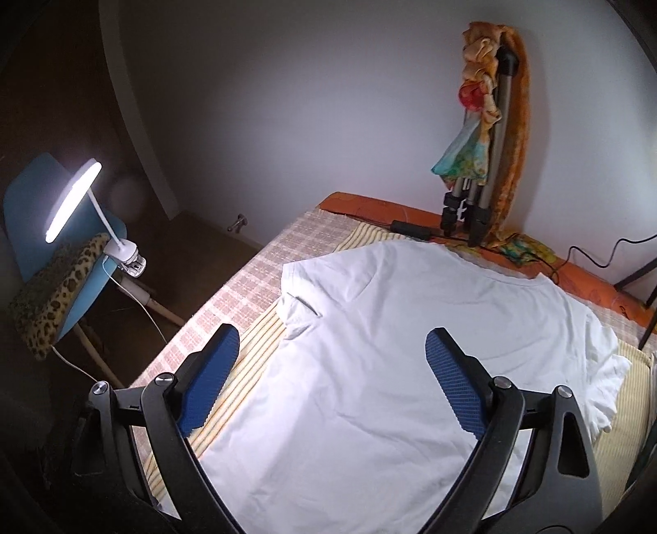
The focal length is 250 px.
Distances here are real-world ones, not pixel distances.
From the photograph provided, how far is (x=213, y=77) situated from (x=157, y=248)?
104.2 cm

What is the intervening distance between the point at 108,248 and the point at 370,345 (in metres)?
0.548

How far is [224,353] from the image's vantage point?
0.313ft

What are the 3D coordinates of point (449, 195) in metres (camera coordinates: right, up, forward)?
(0.184, 0.098, 0.340)

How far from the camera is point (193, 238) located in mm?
1185

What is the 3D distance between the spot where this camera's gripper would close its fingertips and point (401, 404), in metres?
0.149

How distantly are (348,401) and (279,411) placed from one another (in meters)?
0.073

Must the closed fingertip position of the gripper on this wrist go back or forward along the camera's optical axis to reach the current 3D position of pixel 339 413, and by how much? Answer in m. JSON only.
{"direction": "forward", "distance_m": 0.085}

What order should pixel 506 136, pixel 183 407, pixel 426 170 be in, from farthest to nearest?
pixel 426 170 → pixel 506 136 → pixel 183 407

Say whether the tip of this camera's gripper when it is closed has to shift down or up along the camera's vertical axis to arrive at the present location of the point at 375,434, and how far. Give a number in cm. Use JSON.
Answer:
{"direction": "down", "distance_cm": 12.5}

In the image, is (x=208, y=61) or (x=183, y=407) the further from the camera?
(x=208, y=61)

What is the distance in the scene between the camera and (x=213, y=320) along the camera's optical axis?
33.8 cm

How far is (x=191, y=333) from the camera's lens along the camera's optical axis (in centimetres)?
32.5

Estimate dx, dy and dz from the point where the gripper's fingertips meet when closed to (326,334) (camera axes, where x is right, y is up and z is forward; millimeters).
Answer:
(-2, -49, 156)

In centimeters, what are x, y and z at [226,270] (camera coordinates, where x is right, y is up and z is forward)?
(-41.3, -3.9, 98.8)

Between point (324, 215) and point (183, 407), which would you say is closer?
point (183, 407)

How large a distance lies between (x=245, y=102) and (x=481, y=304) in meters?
0.637

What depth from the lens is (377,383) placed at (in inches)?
9.12

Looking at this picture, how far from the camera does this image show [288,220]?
0.736m

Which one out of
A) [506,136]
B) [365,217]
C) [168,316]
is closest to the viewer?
[506,136]

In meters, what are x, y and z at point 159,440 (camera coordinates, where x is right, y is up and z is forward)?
(-0.044, -0.047, 0.043)

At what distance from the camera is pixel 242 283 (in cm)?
38.2

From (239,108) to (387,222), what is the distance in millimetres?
473

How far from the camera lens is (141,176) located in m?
1.109

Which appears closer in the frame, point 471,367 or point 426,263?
point 471,367

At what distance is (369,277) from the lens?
1.101 ft

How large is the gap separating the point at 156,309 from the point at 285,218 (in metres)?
0.479
